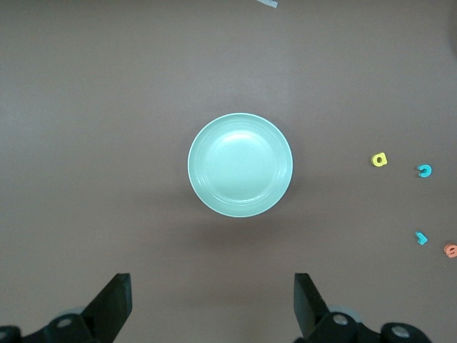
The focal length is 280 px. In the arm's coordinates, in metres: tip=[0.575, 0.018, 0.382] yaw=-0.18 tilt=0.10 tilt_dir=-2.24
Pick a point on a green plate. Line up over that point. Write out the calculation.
Green plate: pixel (240, 164)
Spot straight below the gripper: (234, 172)
Gap right in the picture ≈ 0.012 m
Gap up in the picture ≈ 0.015 m
Picture right, in the arm's axes = (cos(yaw), sin(yaw)) = (cos(-0.18), sin(-0.18)) = (0.984, -0.179)
Picture up, in the arm's axes = (-sin(yaw), cos(yaw)) = (0.179, 0.984)
Move = gap right × picture right + gap up × picture up = 0.012 × (0.984, -0.179) + 0.015 × (0.179, 0.984) = (0.014, 0.013) m
New position = tip + move = (0.575, 0.018) + (0.014, 0.013) = (0.589, 0.031) m
Length of the move = √(0.014² + 0.013²) = 0.019 m
Lined up to begin with (within 0.02 m)? 0.019 < 0.02, so yes
